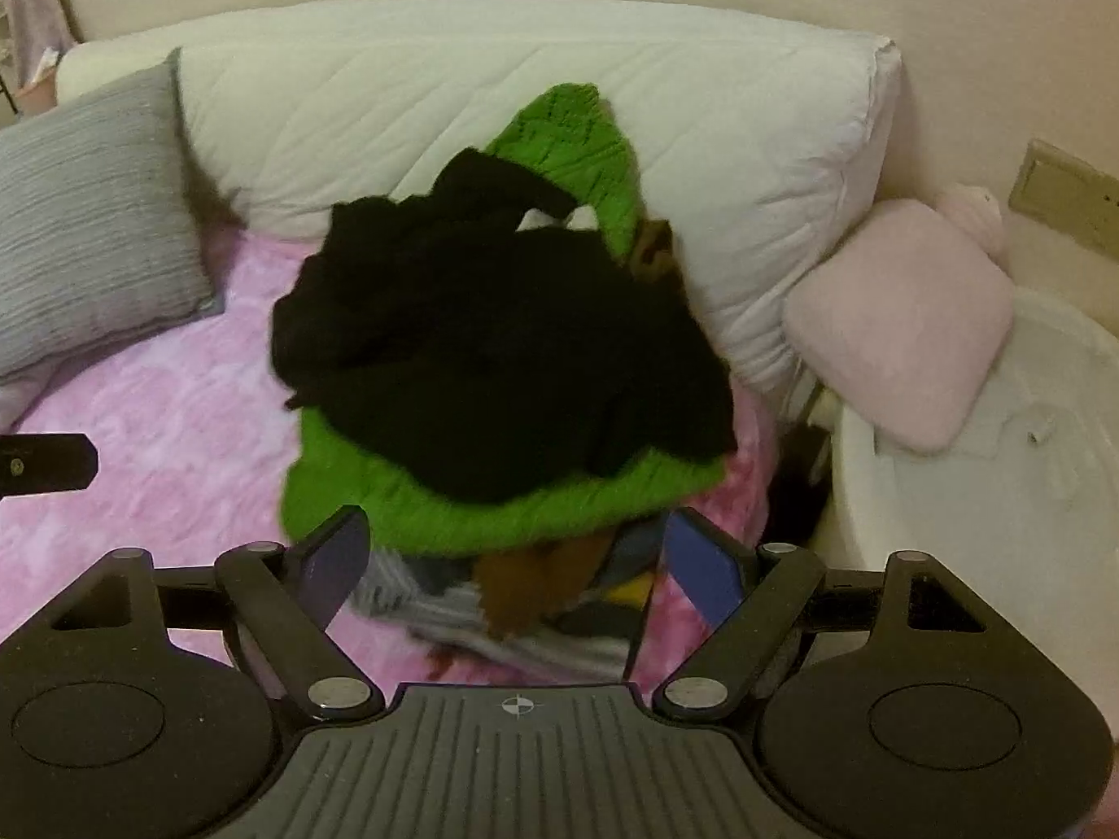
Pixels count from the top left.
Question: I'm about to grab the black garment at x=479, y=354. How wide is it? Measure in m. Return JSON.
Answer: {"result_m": 0.189}

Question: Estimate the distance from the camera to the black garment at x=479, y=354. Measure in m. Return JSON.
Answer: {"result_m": 0.377}

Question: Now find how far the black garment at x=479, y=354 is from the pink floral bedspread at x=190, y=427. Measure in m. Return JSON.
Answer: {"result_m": 0.392}

